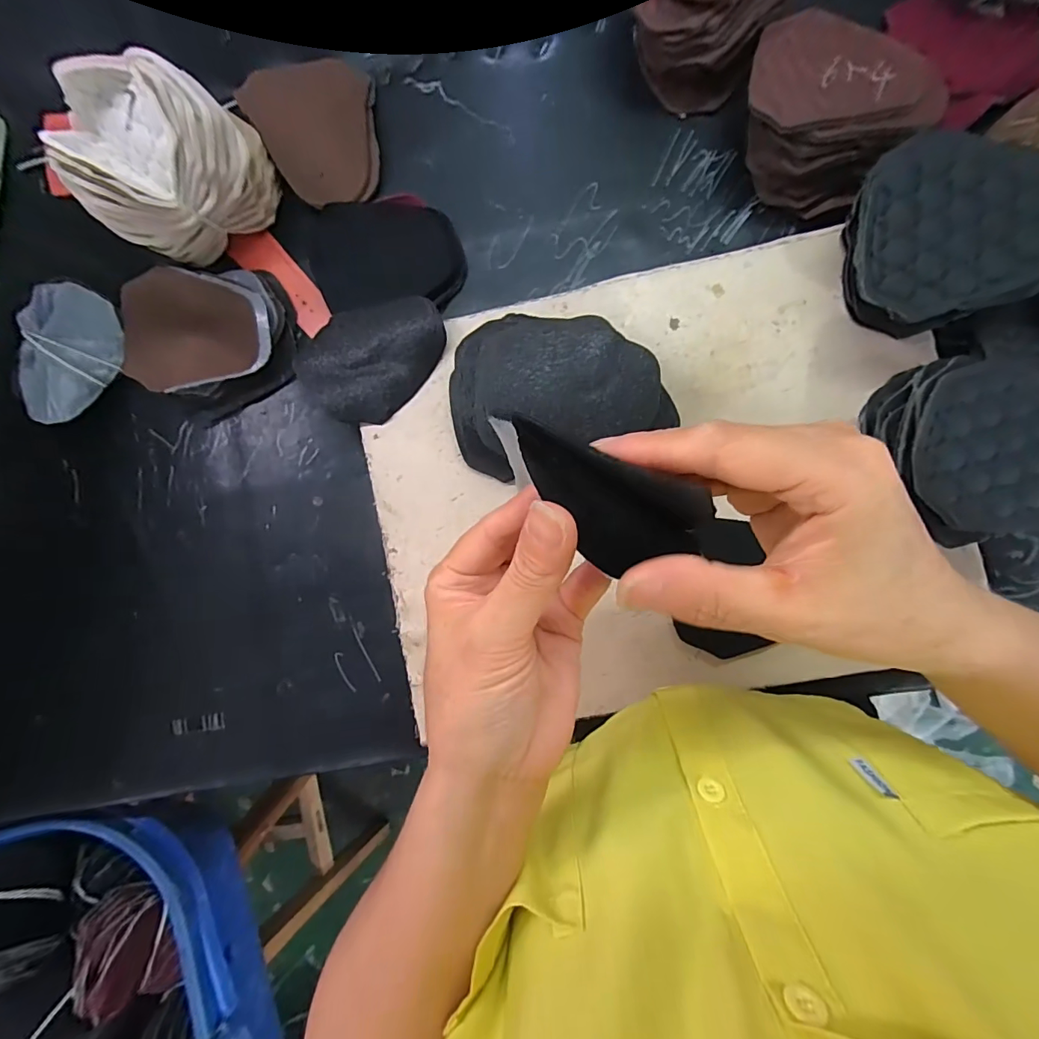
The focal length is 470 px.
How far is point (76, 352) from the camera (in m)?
0.341
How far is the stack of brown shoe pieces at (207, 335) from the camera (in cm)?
35.2
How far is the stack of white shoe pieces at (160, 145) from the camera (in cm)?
30.8
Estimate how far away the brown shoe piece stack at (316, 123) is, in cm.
34.7
